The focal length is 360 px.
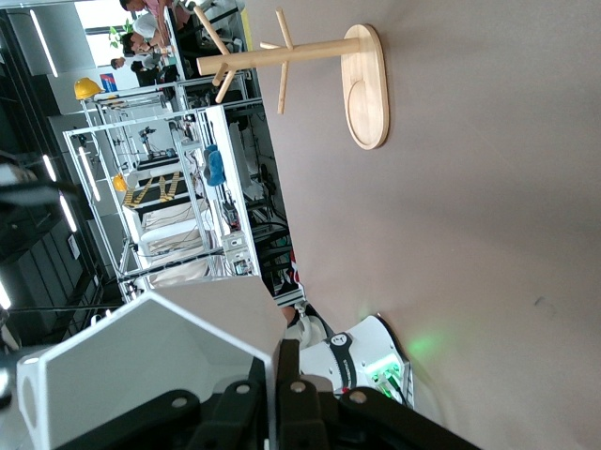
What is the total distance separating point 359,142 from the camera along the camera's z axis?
0.760 meters

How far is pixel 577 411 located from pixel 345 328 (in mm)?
800

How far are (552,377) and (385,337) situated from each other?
42.4cm

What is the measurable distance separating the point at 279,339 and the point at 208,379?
0.177 feet

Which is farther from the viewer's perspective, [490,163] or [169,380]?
[490,163]

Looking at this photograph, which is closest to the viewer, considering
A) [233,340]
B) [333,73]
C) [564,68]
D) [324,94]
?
[233,340]

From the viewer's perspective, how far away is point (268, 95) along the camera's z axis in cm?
130.7

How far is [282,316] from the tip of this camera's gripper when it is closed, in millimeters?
25

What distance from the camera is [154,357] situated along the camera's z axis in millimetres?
159

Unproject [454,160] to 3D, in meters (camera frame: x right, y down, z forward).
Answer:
(0.223, -0.097, 0.535)

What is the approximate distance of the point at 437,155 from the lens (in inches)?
22.33

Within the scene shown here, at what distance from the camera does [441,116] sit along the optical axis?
53.6 centimetres

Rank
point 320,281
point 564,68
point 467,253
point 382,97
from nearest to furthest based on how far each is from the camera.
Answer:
point 564,68 < point 467,253 < point 382,97 < point 320,281

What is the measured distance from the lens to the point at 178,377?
0.557 ft

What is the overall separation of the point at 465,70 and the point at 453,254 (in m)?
0.281

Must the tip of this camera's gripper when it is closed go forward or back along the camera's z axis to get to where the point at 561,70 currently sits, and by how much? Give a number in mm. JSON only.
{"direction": "forward", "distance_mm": 197}

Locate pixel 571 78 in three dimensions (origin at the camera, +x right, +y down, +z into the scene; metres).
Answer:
(0.264, -0.146, 0.354)

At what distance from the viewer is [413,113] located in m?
0.594

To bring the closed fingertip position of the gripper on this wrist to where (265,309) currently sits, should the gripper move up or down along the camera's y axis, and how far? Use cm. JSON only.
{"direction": "up", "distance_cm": 2.0}

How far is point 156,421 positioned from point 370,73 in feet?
2.183

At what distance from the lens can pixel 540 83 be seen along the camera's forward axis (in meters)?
0.385

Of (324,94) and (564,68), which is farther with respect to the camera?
(324,94)

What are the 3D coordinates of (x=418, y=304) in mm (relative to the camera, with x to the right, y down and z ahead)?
(235, 159, 738)

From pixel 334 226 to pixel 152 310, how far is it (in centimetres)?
91.8

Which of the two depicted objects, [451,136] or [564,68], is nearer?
[564,68]

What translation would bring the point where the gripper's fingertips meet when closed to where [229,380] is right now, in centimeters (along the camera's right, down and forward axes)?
(-2.7, 2.0, 2.3)

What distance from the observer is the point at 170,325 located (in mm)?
159
